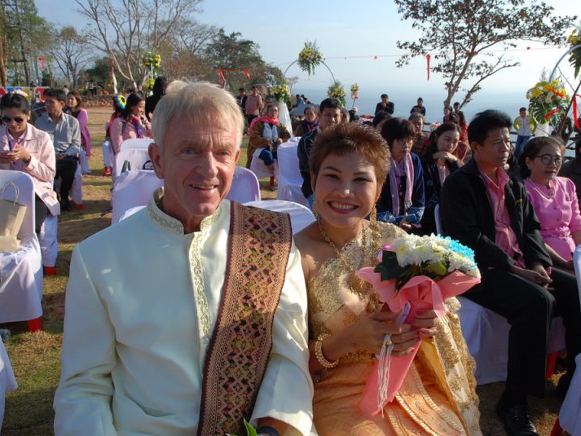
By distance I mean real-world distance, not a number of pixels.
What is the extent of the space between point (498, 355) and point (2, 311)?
3.67 m

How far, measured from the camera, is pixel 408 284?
5.48ft

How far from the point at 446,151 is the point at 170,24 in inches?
1209

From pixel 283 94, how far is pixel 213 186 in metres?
12.7

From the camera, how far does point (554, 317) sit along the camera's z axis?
10.9ft

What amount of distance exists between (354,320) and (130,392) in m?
0.90

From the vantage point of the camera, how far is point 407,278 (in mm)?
1695

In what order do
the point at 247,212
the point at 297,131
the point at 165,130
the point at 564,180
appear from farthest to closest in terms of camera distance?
the point at 297,131
the point at 564,180
the point at 247,212
the point at 165,130

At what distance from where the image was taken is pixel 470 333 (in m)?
3.27

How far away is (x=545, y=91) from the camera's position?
6277mm

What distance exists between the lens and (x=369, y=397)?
181 cm

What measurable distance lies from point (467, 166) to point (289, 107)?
18.7 m

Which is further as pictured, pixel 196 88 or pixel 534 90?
pixel 534 90

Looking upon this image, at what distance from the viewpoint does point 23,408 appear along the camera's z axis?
294cm

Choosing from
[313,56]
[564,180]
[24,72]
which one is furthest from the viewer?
[24,72]

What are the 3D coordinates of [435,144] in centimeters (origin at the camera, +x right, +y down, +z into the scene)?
(159, -81, 537)

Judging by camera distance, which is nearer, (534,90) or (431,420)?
(431,420)

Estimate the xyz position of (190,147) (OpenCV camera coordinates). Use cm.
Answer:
(-34, -24, 166)

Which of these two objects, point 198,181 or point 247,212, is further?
point 247,212

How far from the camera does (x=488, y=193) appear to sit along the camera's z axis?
330cm

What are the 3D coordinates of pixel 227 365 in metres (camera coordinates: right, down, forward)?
(-0.22, 0.51, 1.68)

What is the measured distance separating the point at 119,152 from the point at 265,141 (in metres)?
3.87

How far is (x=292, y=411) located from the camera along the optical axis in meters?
1.67
